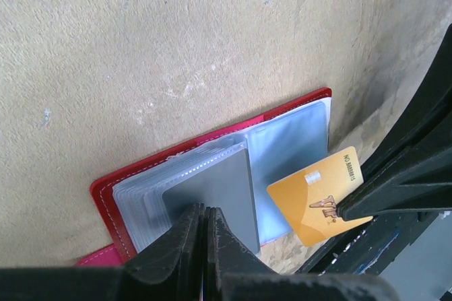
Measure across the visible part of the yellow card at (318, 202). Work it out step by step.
Actual span ~ 5.3 cm
Endpoints: (286, 218), (363, 182)
Apparent span = sqrt((363 - 286)**2 + (218 - 182)**2) = 85 px
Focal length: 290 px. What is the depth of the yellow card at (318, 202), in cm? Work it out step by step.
Depth = focal length * actual span / apparent span = 290 * 5.3 / 85 = 18.1 cm
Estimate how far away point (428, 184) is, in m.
0.168
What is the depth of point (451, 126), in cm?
14.7
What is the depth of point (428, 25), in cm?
23.1
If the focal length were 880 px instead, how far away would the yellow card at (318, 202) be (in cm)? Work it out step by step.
Depth = focal length * actual span / apparent span = 880 * 5.3 / 85 = 54.9 cm
